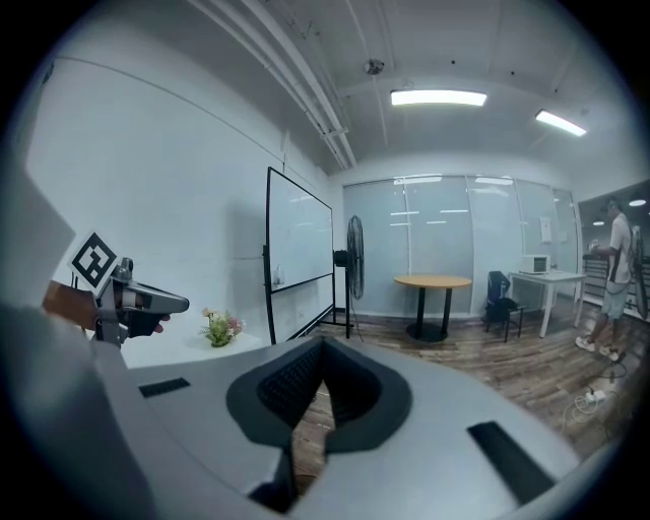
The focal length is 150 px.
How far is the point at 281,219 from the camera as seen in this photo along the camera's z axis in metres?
1.109

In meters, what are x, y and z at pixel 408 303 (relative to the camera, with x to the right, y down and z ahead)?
(1.394, 0.734, 2.409)

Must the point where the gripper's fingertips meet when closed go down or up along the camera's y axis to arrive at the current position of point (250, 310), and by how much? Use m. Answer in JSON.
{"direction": "down", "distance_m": 0.357}

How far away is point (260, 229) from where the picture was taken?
129.1 centimetres

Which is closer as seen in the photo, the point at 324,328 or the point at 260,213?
the point at 260,213

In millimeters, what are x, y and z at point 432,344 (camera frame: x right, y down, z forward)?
(1248, 1011, 1487)

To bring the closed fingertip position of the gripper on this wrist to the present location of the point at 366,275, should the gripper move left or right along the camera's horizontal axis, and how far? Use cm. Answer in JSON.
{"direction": "right", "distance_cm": 69.3}

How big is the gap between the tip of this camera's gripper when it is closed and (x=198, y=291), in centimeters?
104.2

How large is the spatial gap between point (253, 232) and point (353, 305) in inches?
87.06

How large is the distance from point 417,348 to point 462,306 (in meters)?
1.394

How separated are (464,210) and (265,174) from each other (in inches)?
118.39

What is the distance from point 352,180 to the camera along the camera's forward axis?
8.950 ft

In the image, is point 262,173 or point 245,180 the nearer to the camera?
point 245,180

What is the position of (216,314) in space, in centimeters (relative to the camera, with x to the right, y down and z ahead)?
(-38.5, 18.6, 44.4)

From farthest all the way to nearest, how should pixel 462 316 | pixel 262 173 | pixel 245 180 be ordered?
pixel 462 316
pixel 262 173
pixel 245 180

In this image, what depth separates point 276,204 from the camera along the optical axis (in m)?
1.050

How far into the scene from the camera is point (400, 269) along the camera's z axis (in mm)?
2465

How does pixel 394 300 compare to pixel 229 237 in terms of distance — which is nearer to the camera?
pixel 229 237

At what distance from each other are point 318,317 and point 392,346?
117.7cm

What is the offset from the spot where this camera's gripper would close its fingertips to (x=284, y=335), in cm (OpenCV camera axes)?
(-46.6, 77.0, 143.6)

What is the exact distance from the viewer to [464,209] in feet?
6.579

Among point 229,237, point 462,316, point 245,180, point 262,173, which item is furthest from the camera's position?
point 462,316

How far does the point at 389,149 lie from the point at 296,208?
2.497 m

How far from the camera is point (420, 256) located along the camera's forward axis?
2.329 m

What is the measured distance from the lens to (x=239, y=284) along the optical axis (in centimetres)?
106.6

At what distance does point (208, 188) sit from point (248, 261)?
62.1cm

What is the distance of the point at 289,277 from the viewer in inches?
47.05
